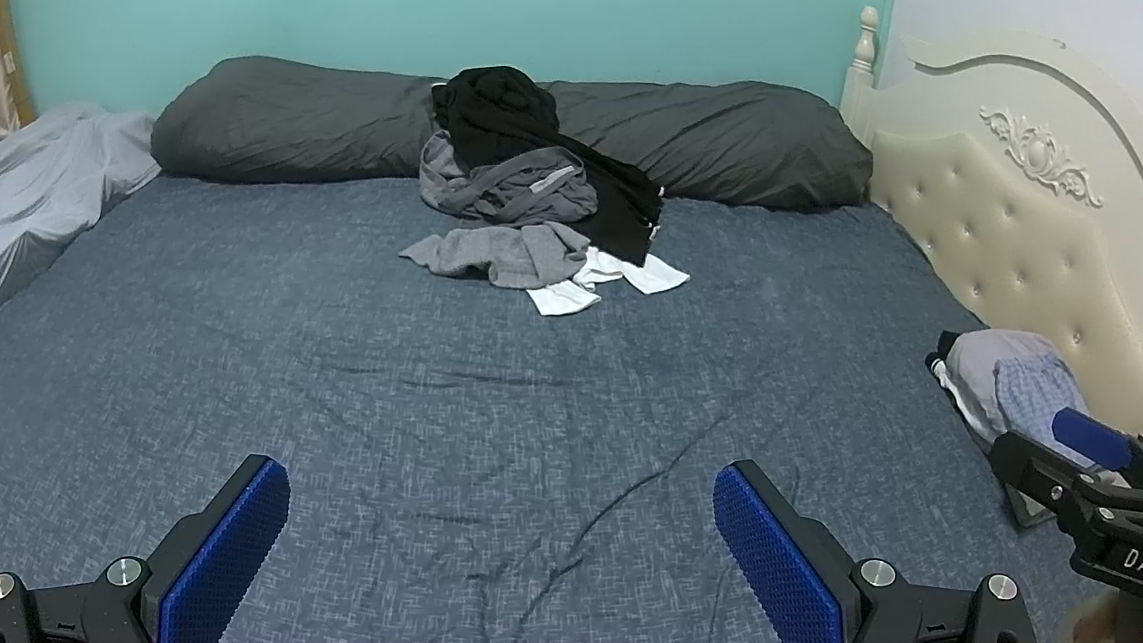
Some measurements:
wondering how long the grey garment @ (x=533, y=257) is
A rough figure will do. Tell me briefly.

29 cm.

What distance is the grey garment @ (x=533, y=257) from the camera at? A rough figure will do. Tell me briefly.

It's 87 cm away.

How far apart are the dark long pillow @ (x=260, y=119) and the blue-grey bedsheet @ (x=500, y=612) in real space, point to point? A rough figure will do. Tell me briefly.

Estimated: 108 cm.

